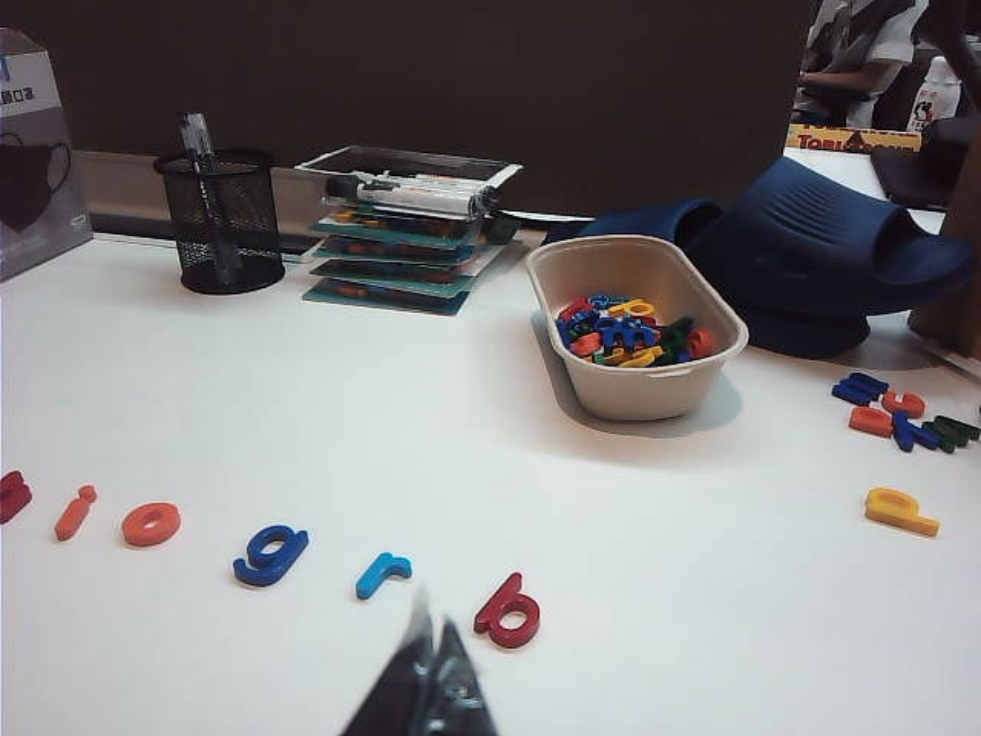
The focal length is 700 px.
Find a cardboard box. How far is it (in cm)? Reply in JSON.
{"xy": [42, 203], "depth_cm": 61.7}
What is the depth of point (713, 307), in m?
0.444
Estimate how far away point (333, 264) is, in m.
0.590
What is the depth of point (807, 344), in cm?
49.3
